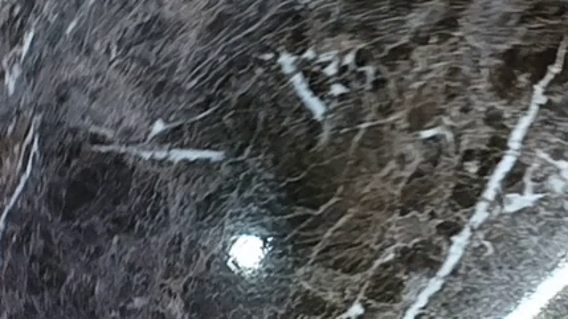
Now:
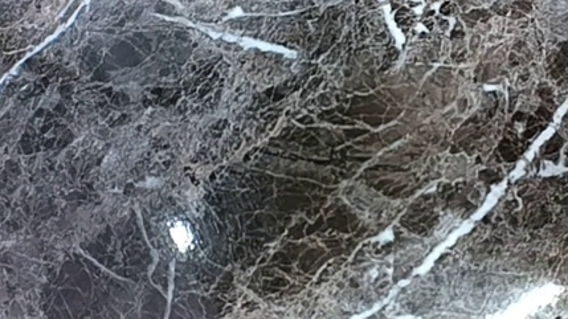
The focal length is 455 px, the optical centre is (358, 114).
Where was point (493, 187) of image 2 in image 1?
[454, 238]
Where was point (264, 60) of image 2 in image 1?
[195, 169]
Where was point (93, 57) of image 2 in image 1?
[56, 200]
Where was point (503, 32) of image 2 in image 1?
[431, 64]
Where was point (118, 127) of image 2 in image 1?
[97, 259]
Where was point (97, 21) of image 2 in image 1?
[49, 165]
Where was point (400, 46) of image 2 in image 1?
[321, 117]
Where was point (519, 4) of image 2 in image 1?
[444, 24]
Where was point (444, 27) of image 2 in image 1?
[362, 80]
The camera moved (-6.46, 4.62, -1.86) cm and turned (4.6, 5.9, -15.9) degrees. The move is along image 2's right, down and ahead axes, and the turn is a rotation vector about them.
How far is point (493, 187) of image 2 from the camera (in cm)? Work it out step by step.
Same point in image 1: (454, 238)
Lens distortion: too large to triangulate
Estimated depth ≈ 22.5 cm
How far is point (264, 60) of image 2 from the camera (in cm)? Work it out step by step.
Same point in image 1: (195, 169)
Lens distortion: too large to triangulate
Estimated depth ≈ 23.0 cm
